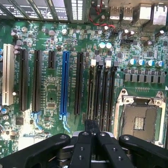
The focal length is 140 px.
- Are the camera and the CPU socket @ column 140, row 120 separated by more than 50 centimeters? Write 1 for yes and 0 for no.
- 0
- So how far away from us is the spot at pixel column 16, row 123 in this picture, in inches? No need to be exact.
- 8 inches
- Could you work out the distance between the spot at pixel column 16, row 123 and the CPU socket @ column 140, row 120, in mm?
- 187 millimeters
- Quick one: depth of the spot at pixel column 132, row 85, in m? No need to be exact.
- 0.21 meters
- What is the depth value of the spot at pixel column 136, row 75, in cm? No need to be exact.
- 20 centimeters
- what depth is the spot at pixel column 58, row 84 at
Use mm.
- 202 millimeters
